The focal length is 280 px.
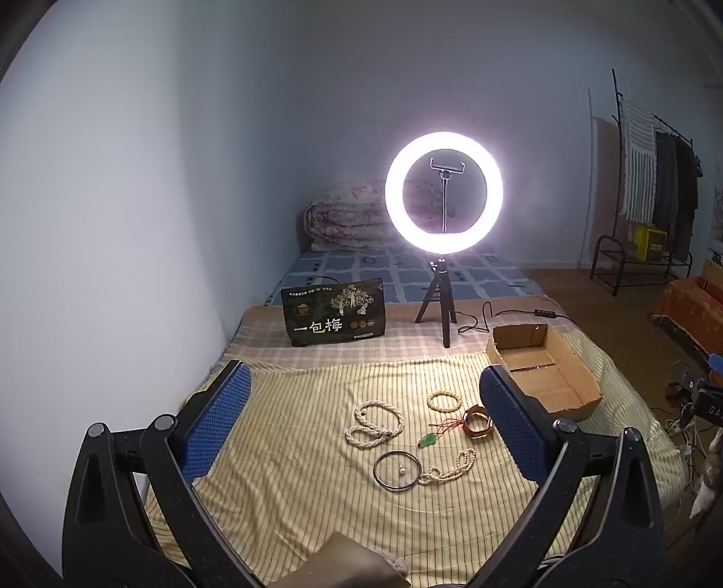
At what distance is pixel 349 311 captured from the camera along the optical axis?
2.140 ft

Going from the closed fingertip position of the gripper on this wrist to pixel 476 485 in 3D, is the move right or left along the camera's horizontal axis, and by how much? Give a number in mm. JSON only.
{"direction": "right", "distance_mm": 167}

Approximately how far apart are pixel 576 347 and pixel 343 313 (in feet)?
1.979

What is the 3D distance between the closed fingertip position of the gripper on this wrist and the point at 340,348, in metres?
0.529

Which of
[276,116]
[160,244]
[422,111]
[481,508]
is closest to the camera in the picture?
[481,508]

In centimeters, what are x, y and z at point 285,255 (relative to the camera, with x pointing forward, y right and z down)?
(117.1, -33.0, -13.0)

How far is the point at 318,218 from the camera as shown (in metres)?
1.310

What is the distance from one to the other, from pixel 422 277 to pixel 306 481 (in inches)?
33.73

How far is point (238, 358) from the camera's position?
596 millimetres

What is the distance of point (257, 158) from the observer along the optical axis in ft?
2.773

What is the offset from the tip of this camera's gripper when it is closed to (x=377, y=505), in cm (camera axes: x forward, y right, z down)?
(16.6, 2.1, 26.9)

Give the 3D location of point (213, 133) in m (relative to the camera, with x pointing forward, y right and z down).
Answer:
(0.559, -0.377, -0.387)

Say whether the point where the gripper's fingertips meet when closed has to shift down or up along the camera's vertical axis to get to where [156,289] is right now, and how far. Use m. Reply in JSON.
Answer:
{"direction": "up", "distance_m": 0.028}

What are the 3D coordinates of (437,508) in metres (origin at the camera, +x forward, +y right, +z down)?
(0.281, 0.103, 0.305)

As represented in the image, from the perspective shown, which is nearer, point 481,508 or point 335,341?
point 481,508

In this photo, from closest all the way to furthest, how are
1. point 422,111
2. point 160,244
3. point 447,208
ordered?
point 160,244 < point 447,208 < point 422,111

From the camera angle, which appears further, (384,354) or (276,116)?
(276,116)

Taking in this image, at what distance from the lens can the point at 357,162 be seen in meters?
1.643

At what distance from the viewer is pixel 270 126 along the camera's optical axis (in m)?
0.931

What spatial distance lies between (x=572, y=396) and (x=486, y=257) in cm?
93.7

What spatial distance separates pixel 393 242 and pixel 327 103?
3.294ft

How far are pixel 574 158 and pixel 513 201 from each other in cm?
70.4

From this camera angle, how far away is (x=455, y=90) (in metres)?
1.415

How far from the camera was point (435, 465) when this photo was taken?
35.0 cm

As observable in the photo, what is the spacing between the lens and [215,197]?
0.608 meters

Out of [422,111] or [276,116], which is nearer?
[276,116]

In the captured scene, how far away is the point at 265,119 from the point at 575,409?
4.059 ft
